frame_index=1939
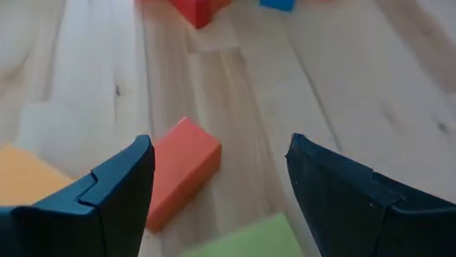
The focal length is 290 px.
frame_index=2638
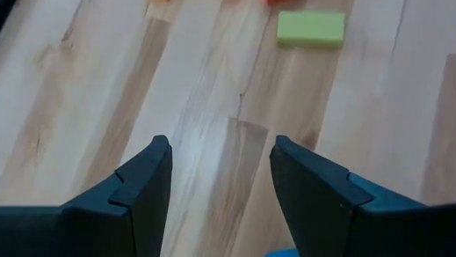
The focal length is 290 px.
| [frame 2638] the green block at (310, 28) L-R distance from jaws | Right 10.1 centimetres |
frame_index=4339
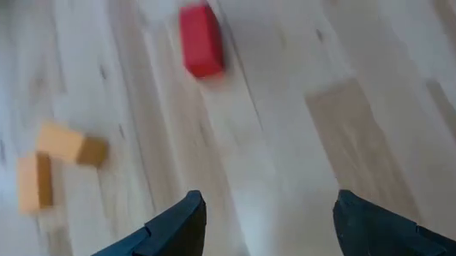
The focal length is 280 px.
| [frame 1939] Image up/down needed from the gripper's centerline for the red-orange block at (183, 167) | Down |
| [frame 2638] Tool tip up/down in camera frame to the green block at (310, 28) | Up |
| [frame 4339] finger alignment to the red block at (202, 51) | Left 4.7 centimetres, up 5.9 centimetres |
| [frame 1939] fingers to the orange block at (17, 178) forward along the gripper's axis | 3.4 centimetres |
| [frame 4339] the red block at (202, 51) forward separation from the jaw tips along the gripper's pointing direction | 16.2 centimetres |
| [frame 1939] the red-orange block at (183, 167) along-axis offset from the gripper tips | 3.7 centimetres |
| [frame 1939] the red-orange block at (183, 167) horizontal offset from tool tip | Left 1.6 centimetres |
